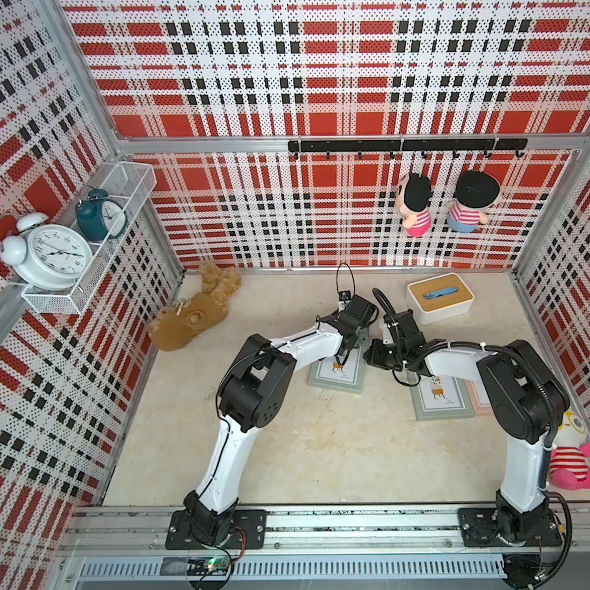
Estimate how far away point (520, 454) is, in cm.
57.3
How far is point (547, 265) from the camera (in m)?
1.134
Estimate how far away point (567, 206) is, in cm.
103.1
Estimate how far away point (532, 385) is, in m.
0.551
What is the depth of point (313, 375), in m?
0.962
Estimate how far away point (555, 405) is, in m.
0.530
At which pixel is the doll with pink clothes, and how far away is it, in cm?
(413, 202), 95.1 cm
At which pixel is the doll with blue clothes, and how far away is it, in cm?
(467, 209), 99.0 cm
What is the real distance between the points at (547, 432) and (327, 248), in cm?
87.2
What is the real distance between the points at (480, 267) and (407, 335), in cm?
62.0
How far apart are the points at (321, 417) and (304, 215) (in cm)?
60.9
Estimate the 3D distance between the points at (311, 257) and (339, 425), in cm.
61.0
